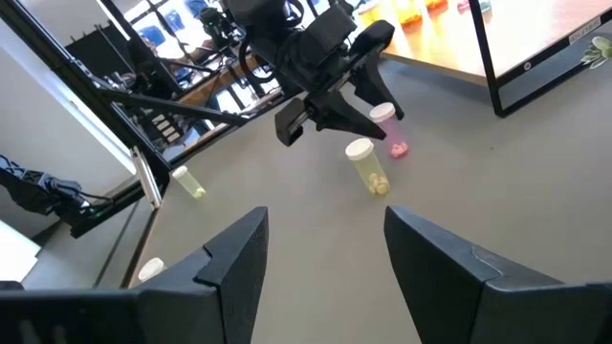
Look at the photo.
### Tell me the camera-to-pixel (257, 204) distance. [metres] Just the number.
0.426

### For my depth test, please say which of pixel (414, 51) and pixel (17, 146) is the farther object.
pixel (17, 146)

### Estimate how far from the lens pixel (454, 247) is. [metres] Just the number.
0.073

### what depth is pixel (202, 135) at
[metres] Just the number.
0.776

